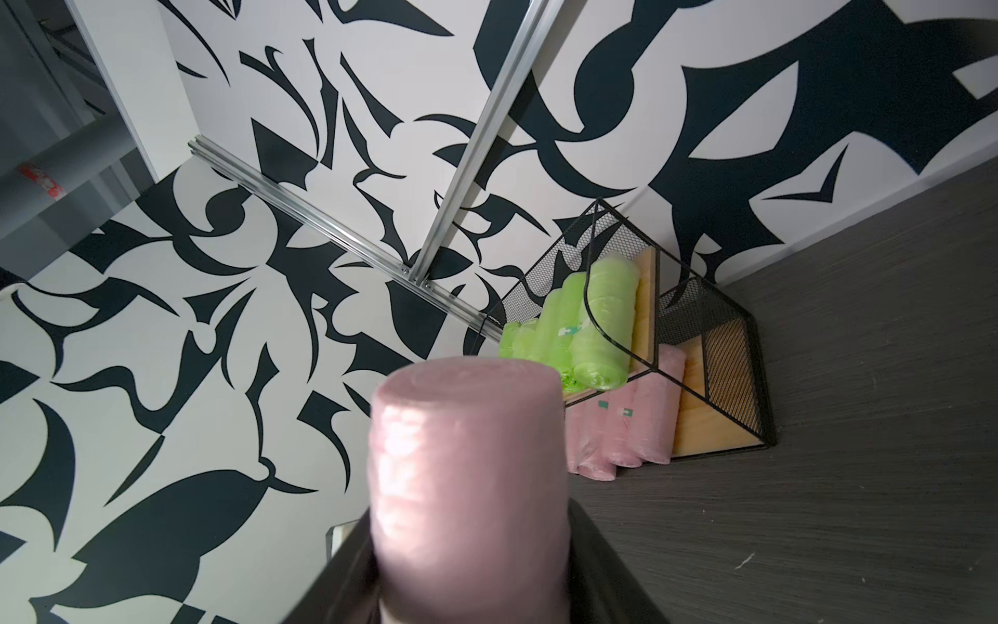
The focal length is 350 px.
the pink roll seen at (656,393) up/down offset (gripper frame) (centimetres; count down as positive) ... 19
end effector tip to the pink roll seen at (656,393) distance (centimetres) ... 42
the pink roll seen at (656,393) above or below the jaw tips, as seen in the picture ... above
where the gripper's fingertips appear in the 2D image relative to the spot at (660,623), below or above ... above
